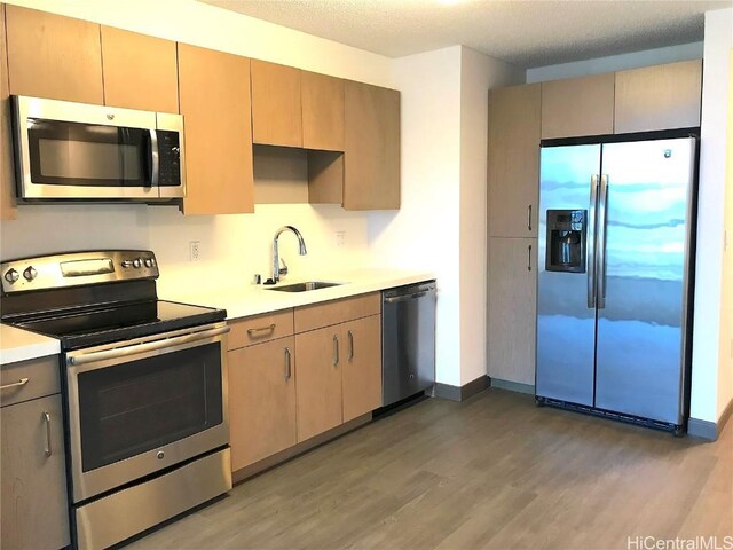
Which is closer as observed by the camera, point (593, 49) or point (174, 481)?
point (174, 481)

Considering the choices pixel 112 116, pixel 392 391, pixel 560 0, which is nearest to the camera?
pixel 112 116

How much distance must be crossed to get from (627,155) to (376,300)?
169cm

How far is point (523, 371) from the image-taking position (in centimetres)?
441

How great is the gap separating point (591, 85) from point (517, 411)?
2.14m

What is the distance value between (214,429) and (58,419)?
2.33ft

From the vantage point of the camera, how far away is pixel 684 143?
3.42 metres

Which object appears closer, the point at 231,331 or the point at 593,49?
the point at 231,331

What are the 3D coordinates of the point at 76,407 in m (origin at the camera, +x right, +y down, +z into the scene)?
(-1.08, 0.49, 2.32)

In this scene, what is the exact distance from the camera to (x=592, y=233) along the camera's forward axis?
3768 mm

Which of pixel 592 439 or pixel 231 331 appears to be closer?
pixel 231 331

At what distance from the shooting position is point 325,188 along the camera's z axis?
13.1 feet

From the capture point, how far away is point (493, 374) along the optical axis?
15.0 ft

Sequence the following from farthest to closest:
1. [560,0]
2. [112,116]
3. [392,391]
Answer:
1. [392,391]
2. [560,0]
3. [112,116]

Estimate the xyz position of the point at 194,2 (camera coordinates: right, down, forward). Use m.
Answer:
(-0.88, -1.39, 3.21)

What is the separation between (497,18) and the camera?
350 centimetres

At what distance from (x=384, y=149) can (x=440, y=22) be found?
0.92 metres

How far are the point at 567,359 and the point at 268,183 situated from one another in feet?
7.14

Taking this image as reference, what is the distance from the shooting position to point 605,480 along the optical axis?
3.08 meters

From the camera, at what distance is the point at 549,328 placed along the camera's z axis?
4.05 metres

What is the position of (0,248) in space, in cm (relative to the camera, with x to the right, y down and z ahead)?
(-153, -11, 262)

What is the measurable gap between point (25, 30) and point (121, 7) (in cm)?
64

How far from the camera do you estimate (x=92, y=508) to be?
7.84 ft
